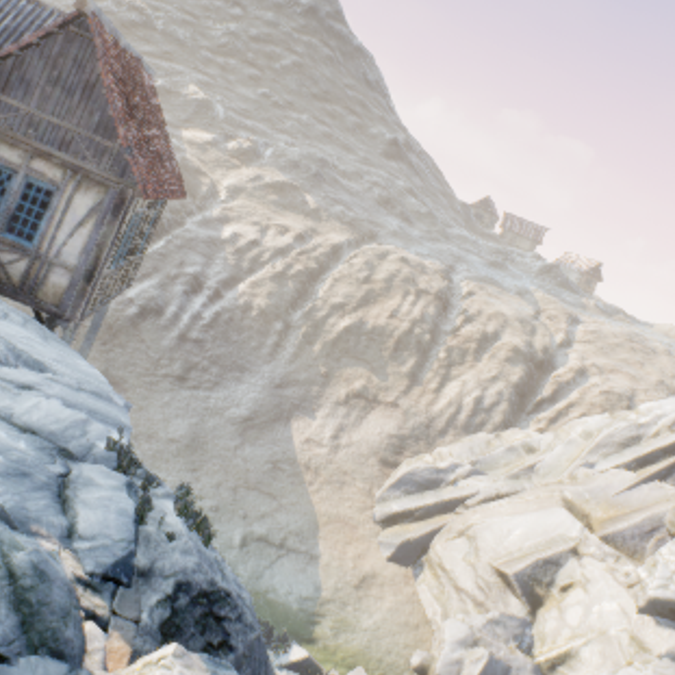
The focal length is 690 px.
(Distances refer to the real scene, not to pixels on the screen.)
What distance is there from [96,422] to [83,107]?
7.20m

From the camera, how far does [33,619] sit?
543 centimetres

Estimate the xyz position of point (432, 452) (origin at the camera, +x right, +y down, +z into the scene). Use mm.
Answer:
(5056, 5948, 39584)

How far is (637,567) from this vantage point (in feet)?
91.9

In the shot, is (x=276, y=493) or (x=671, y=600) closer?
(x=671, y=600)

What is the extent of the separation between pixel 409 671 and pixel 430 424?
1700 centimetres

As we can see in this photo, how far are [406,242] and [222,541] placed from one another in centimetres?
4310

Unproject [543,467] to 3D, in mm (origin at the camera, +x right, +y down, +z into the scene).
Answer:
(10018, 6097, 36311)

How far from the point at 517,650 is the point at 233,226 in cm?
3476

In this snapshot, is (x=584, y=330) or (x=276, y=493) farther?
(x=584, y=330)

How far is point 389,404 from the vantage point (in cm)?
4178

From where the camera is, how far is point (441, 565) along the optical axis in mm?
30964

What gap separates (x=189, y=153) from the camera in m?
59.6

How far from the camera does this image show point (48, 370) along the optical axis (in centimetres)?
1017

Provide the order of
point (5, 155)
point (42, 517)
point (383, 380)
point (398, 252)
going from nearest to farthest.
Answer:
point (42, 517) < point (5, 155) < point (383, 380) < point (398, 252)

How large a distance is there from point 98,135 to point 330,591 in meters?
20.9

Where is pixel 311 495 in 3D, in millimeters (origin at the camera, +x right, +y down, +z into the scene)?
(-1333, 7099, 33671)

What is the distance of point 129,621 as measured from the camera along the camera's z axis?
6.48 meters

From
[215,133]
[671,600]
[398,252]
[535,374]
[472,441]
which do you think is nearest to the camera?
[671,600]

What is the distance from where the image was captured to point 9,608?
5265mm

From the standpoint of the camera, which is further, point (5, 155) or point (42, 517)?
point (5, 155)

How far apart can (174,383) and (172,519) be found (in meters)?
29.3

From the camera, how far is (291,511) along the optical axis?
32227 millimetres
